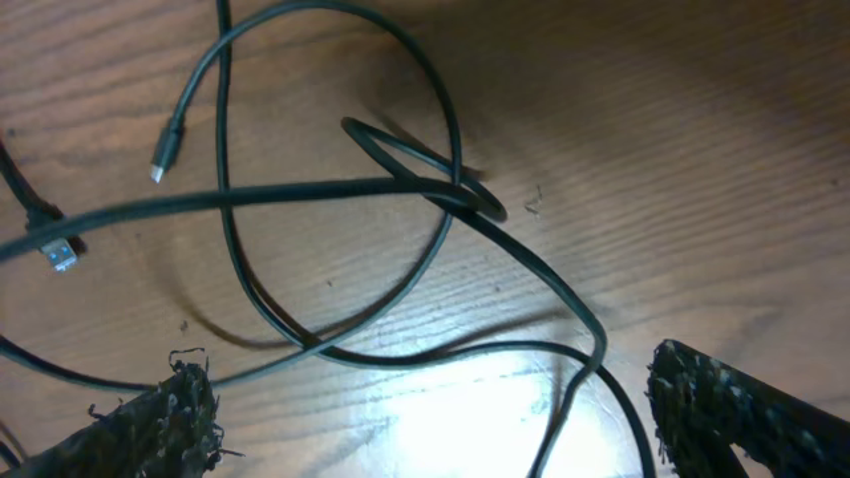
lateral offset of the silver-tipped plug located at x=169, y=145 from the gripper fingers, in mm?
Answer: The left/right gap between the gripper fingers and the silver-tipped plug located at x=169, y=145 measures 129 millimetres to the left.
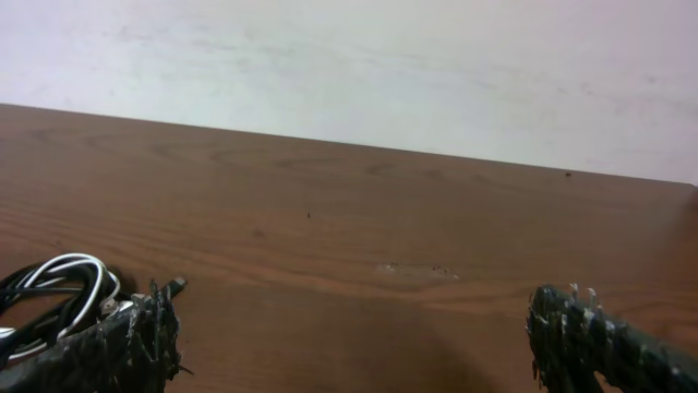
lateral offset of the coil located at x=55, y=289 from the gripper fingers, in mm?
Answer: The left/right gap between the gripper fingers and the coil located at x=55, y=289 measures 239 millimetres to the left.
